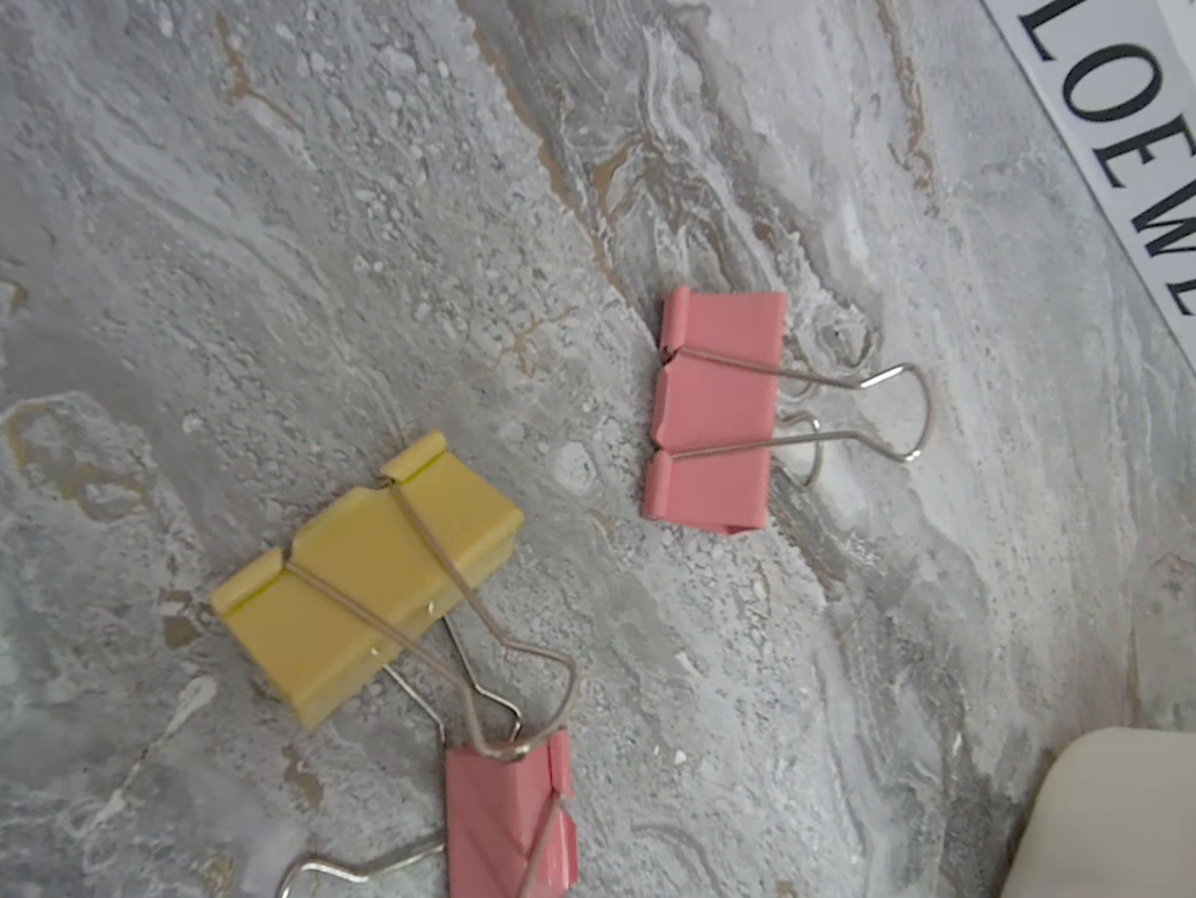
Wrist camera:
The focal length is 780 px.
If the marble were in the middle of the frame, which direction, right or left, would the camera turn to put the yellow clip seen at (303, 635) there instead?
=> right
In the camera's image, would moving the yellow clip seen at (303, 635) straight to the right head it toward the marble?
=> no
Scanning the photo from top to bottom, do you reach the marble before the pink clip seen at (710, 400)?
=> yes
